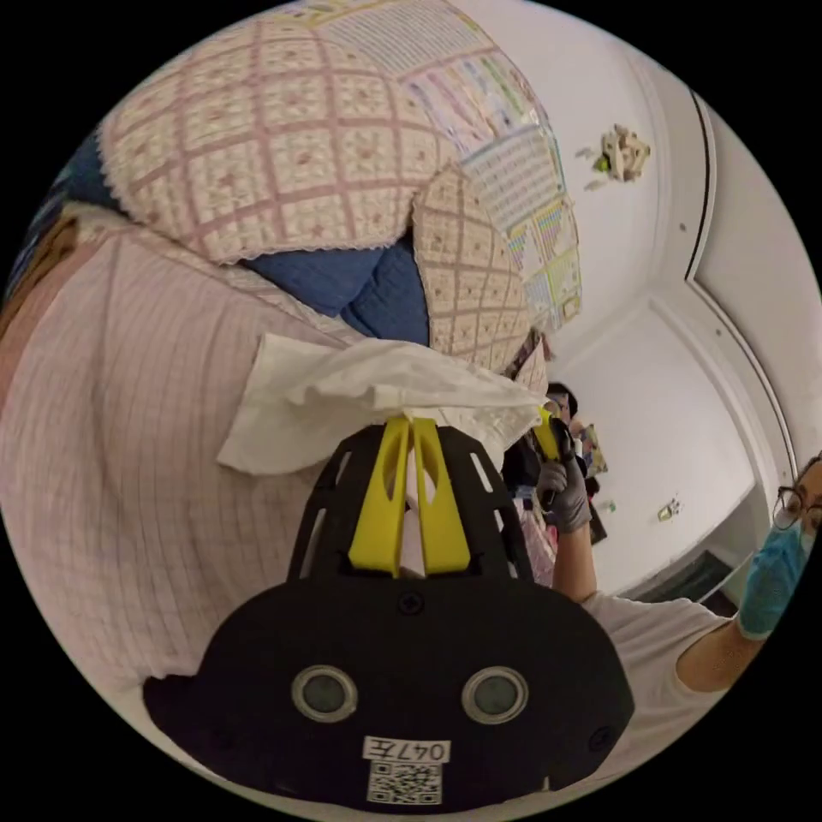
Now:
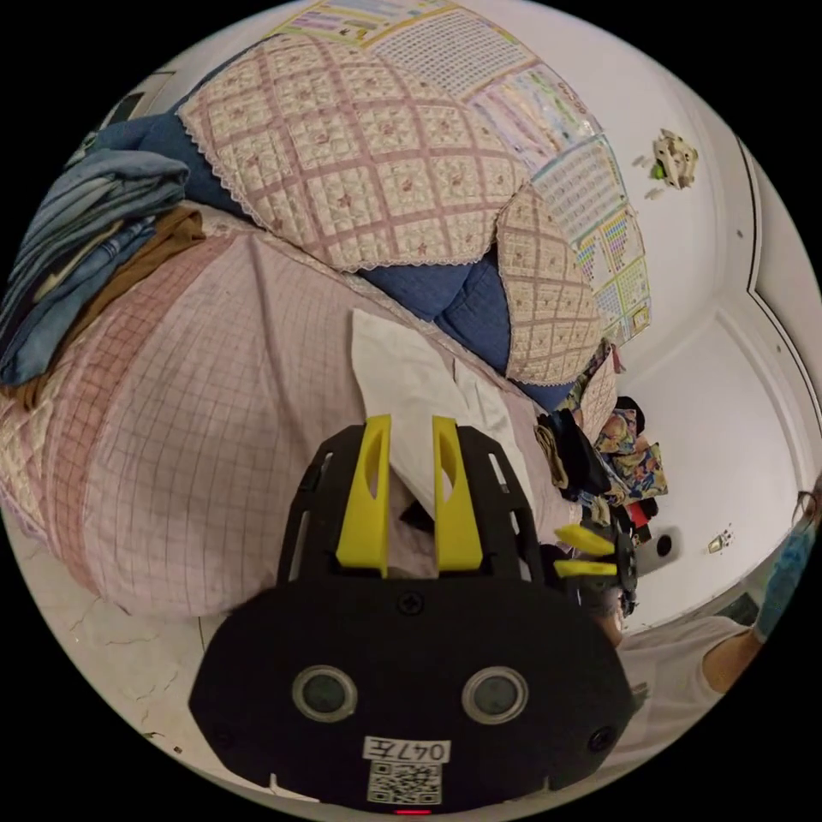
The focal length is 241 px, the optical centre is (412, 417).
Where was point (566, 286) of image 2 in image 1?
[492, 273]
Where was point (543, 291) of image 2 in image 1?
[465, 279]
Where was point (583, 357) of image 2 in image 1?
[511, 347]
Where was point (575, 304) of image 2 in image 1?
[502, 293]
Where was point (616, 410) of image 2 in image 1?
[547, 396]
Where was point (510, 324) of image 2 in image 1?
[428, 315]
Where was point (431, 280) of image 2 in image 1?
[330, 268]
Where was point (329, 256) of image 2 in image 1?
[205, 247]
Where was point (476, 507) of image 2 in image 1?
on the gripper
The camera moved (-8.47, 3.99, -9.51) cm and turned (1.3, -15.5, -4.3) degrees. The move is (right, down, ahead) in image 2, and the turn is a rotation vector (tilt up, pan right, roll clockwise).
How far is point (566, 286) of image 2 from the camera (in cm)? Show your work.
Same point in image 1: (492, 273)
Lens distortion: too large to triangulate
Estimated depth ≈ 80.5 cm
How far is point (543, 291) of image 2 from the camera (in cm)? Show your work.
Same point in image 1: (465, 279)
Lens distortion: too large to triangulate
Estimated depth ≈ 78.7 cm
